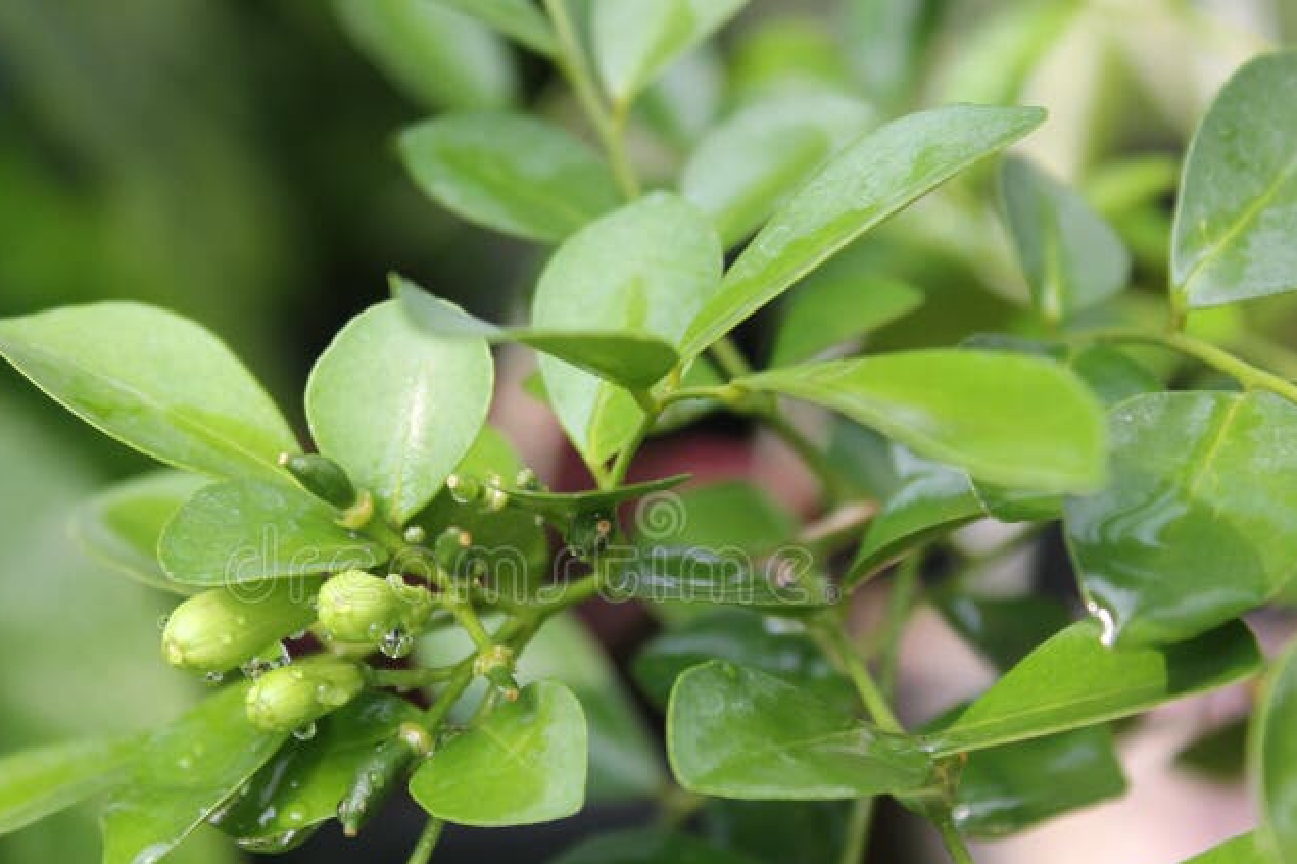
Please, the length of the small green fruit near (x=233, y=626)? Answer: 11 millimeters
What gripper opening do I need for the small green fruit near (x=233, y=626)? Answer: 6 millimeters
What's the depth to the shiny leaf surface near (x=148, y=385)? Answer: 183 millimeters
